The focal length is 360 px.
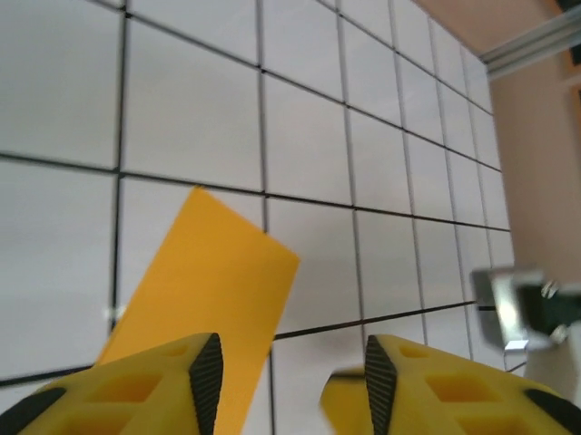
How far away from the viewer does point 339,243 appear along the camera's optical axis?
0.30 m

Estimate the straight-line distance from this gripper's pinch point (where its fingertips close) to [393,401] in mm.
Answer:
28

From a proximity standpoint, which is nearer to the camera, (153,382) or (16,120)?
(153,382)

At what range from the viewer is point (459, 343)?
0.41 metres

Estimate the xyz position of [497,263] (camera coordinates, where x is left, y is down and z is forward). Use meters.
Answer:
(-0.305, 0.064, 0.522)

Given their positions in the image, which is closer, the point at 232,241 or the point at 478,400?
the point at 478,400

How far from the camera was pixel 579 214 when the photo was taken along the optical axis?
1.859ft

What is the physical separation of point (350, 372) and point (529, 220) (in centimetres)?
57.1

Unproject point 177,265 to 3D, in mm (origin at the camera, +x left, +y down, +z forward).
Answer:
(65, 27, 209)

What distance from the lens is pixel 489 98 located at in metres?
0.62

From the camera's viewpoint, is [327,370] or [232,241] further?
[327,370]

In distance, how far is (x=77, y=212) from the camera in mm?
180

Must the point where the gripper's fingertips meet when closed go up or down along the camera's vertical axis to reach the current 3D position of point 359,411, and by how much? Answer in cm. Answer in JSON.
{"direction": "down", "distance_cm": 5.4}

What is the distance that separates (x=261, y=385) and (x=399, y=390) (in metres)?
0.18

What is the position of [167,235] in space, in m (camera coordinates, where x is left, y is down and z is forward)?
(0.071, 0.009, 0.208)

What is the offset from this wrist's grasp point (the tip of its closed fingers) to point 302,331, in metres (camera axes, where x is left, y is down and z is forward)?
(-0.009, 0.048, 0.169)

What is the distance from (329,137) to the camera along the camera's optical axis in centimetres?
31.9

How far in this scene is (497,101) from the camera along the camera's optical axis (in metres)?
0.67

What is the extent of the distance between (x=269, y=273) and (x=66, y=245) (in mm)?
125

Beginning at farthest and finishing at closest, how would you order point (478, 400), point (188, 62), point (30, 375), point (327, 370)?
1. point (327, 370)
2. point (188, 62)
3. point (30, 375)
4. point (478, 400)

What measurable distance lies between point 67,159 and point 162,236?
0.204 ft

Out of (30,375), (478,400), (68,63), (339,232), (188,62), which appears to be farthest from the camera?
(339,232)

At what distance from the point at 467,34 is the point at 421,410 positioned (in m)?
0.69

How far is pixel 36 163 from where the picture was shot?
6.77 inches

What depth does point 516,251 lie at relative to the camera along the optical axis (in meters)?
0.58

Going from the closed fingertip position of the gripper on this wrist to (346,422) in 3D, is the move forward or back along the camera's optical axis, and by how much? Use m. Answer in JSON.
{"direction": "forward", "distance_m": 0.075}

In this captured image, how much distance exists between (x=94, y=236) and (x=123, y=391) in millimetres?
131
